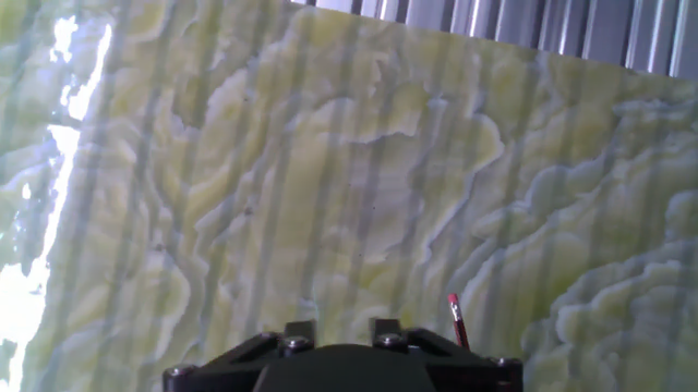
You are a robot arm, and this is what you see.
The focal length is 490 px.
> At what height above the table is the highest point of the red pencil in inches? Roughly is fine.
2
